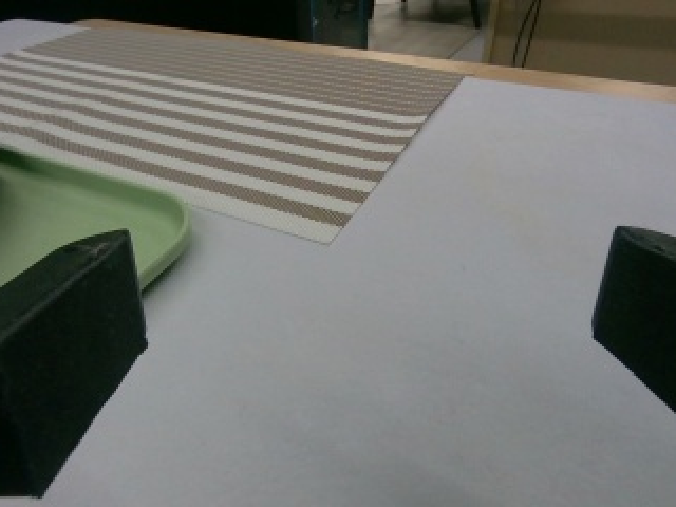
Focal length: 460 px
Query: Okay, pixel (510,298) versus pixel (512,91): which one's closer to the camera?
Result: Pixel (510,298) is the nearer one.
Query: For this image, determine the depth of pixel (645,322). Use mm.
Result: Looks like 82 millimeters.
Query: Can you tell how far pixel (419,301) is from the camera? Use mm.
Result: That's 189 millimeters.
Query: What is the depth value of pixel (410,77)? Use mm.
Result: 384 millimeters.
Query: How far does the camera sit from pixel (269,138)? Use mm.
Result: Roughly 303 millimeters.
